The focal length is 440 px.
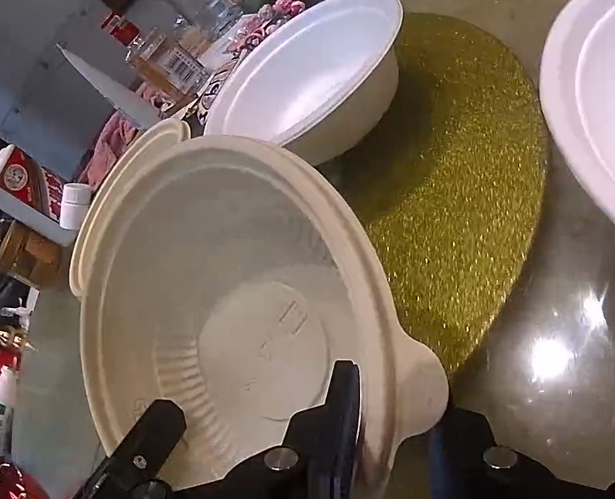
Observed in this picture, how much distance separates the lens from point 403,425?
0.10 meters

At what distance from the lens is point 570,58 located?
107mm

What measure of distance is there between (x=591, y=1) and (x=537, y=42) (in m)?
0.13

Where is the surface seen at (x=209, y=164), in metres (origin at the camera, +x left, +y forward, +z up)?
(0.035, 0.151, 0.030)

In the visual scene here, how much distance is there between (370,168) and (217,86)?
0.690ft

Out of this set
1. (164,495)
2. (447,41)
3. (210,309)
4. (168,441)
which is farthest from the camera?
(447,41)

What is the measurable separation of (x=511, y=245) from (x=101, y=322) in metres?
0.18

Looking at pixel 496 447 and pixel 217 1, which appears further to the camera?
pixel 217 1

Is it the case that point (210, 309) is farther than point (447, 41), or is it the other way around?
point (447, 41)

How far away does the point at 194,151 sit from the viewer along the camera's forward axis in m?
0.15

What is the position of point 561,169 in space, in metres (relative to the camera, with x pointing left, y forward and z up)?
(-0.118, 0.179, 0.039)

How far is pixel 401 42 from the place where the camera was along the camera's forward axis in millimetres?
269

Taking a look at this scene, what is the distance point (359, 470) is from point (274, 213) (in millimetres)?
97

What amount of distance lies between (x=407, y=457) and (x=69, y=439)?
0.36 metres

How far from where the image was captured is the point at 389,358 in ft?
0.33

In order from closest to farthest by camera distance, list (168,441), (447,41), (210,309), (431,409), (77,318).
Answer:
(431,409) → (168,441) → (210,309) → (447,41) → (77,318)

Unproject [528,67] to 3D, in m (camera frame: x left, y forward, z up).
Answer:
(-0.126, 0.219, 0.110)

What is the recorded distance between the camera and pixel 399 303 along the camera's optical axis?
0.599ft

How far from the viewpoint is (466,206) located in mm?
183

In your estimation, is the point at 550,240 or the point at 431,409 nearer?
the point at 431,409

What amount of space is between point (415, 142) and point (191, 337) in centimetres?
14.7

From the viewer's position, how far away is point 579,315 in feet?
0.49

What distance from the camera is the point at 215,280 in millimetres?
189
